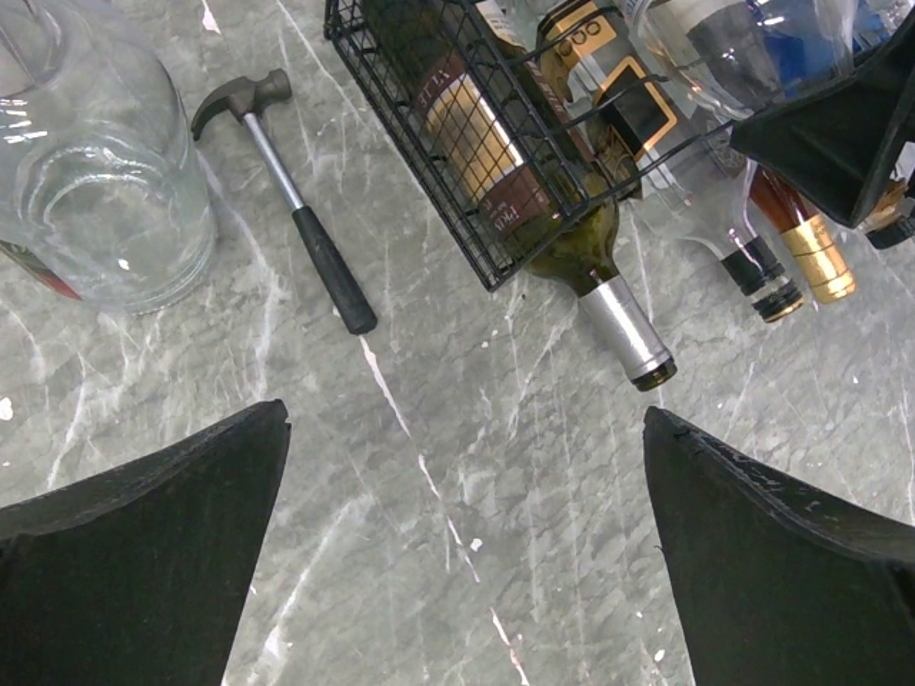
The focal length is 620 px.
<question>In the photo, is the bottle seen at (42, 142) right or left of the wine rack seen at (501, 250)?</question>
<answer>left</answer>
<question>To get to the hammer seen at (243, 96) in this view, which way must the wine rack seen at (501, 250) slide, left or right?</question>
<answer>left</answer>
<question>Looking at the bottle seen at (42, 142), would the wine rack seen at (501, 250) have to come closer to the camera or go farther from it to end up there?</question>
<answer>closer</answer>
